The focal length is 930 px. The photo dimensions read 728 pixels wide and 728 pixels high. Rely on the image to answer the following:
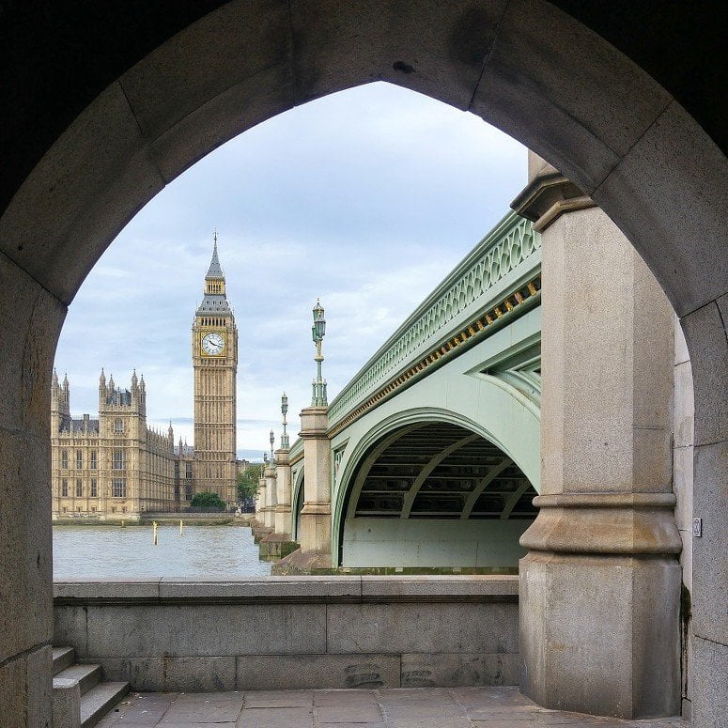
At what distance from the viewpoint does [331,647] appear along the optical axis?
20.2ft

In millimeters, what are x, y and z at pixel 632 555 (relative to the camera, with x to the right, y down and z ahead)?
(1553, 1107, 5363)

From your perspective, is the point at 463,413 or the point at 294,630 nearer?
the point at 294,630

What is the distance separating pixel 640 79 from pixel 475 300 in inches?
274

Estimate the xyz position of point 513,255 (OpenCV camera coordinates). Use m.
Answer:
(1.30, -0.94, 8.10)

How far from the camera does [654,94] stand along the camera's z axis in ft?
8.38

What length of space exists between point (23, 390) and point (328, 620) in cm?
399

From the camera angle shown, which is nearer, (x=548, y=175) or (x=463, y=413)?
(x=548, y=175)

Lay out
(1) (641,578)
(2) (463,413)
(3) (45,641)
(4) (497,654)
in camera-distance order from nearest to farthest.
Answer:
(3) (45,641)
(1) (641,578)
(4) (497,654)
(2) (463,413)

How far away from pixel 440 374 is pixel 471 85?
911cm

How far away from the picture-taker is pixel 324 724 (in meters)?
5.12

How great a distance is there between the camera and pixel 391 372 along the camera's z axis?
15500mm

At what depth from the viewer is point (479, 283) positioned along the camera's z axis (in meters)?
9.51

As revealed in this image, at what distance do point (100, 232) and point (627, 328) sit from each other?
3.73 m

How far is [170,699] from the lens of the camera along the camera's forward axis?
19.1 feet

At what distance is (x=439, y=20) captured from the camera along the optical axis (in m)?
2.71

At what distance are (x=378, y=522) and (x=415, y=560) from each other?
1529 mm

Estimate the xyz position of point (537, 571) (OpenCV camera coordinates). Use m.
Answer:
(1.06, 1.27, 5.68)

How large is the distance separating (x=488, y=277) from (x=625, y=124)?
20.9ft

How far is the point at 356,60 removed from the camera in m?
2.94

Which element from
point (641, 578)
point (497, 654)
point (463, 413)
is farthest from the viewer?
point (463, 413)

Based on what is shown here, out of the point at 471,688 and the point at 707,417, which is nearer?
the point at 707,417

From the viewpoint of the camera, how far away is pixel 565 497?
18.7 feet
